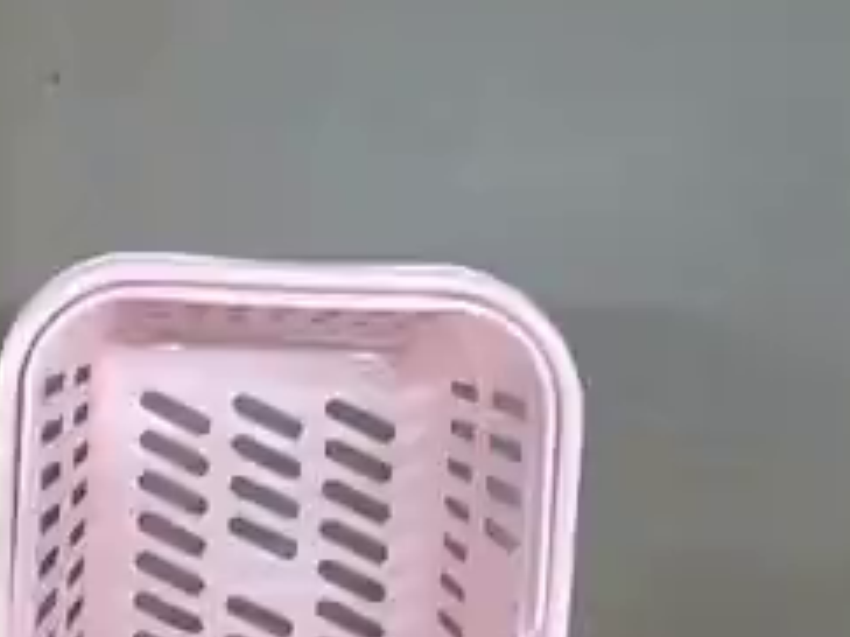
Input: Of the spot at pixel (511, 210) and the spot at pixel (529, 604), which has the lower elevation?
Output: spot at pixel (511, 210)
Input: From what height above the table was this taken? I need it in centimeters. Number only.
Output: 60.8
